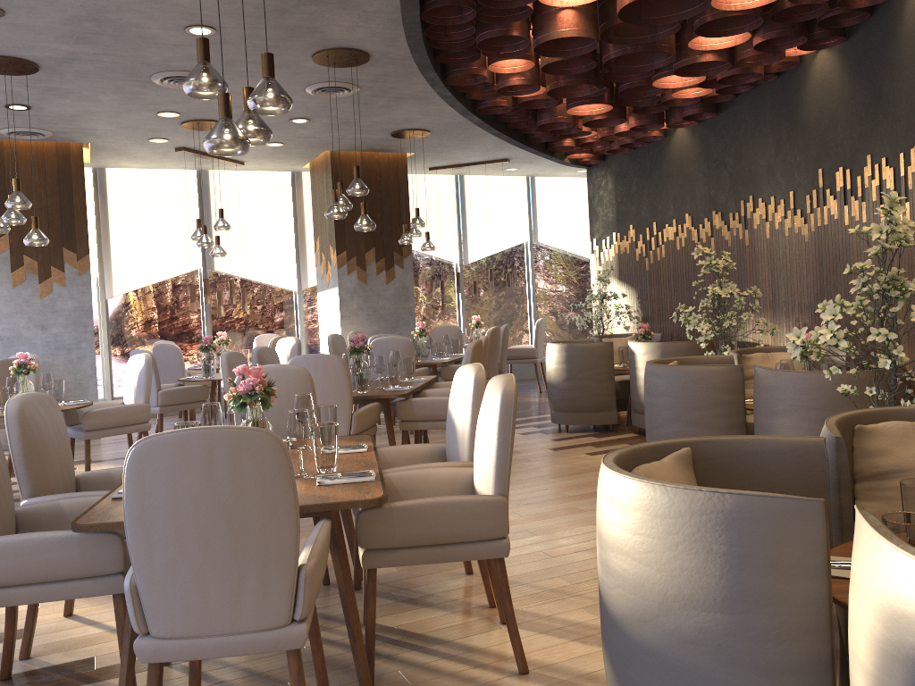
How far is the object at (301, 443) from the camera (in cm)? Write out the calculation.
Endpoints: (297, 409), (301, 477)
Physical size ≈ 24.9 cm
Size in the image = √((301 - 297)² + (477 - 409)²) = 68 px
Focal length ≈ 790 px
Depth = focal length · physical size / size in the image = 790 · 24.9 / 68 = 289.3 cm
